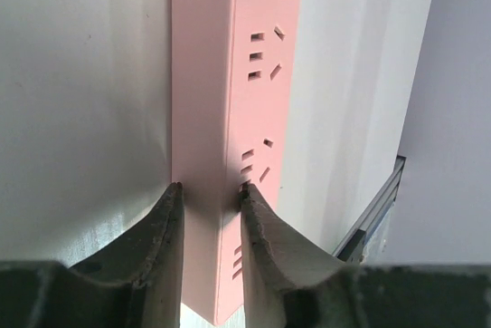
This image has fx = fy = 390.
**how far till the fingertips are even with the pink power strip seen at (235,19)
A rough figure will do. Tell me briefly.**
About 21 millimeters, forward only.

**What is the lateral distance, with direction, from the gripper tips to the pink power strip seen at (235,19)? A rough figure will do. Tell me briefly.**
Something like 7 millimeters to the right.

